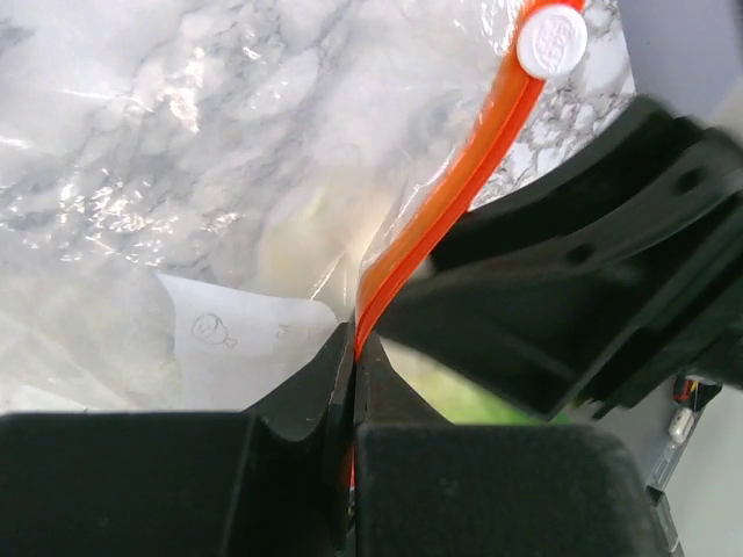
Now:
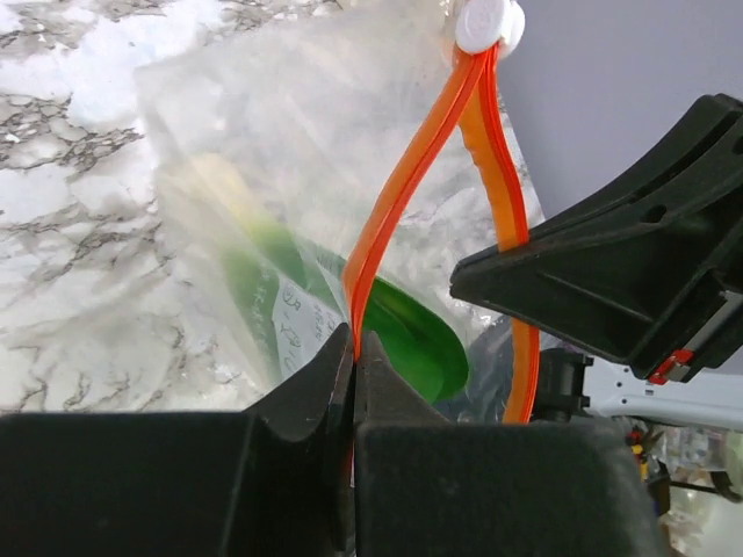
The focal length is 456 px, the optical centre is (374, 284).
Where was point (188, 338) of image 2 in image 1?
[184, 340]
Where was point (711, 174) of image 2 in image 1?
moved
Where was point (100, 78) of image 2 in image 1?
out of view
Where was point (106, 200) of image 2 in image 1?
[1, 160]
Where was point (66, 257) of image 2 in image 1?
out of view
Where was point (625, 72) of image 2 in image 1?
out of view
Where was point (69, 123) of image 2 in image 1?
out of view
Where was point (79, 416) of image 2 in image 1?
on the gripper
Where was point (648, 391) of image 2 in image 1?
out of view
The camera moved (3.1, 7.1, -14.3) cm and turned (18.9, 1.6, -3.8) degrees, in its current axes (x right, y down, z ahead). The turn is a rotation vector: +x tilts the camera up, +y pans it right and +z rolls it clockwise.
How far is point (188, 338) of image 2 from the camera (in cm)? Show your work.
In image 1: (184, 340)
Lens distortion: small
Corrected for the turn = (184, 340) rotated by (-18.9, -1.6, 3.8) degrees = (140, 492)
Shift in y = 492 - 338 = 154 px
Pixels from centre = 492 - 284 = 208 px
Depth = (focal length * move down - pixels from centre * move ahead) / shift = (456 * 7.1 - 208 * (-14.3)) / 154 = (3237.6 - (-2974.4)) / 154 = 6212 / 154 = 40.3 cm
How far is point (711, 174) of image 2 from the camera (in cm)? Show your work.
In image 1: it moved, so can't triangulate
Depth: about 15.1 cm
